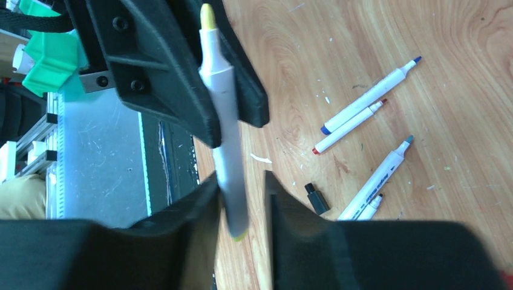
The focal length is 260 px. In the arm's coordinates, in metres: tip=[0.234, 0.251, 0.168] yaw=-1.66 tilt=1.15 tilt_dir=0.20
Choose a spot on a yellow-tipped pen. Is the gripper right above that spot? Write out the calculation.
Yellow-tipped pen: at (207, 17)
Where the gripper would land: (325, 185)
Offset right in the picture ≈ 0.031 m (measured in the arm's xy plane; from this camera angle, the point appears left of the landing spot)
Offset up in the picture ≈ 0.048 m
Picture right, in the arm's axes = (cos(yaw), sin(yaw)) = (cos(-1.66), sin(-1.66)) = (-0.089, -0.996)
Picture up, in the arm's axes = (-sin(yaw), cos(yaw)) = (0.996, -0.089)
Move = offset right × picture right + offset up × picture up = 0.031 × (-0.089, -0.996) + 0.048 × (0.996, -0.089) = (0.045, -0.035) m
Target = tip + move = (0.234, 0.251) + (0.045, -0.035) = (0.279, 0.216) m
Length of the move = √(0.045² + (-0.035)²) = 0.057 m
Lined up (within 0.02 m)? 0.057 ≥ 0.02, so no
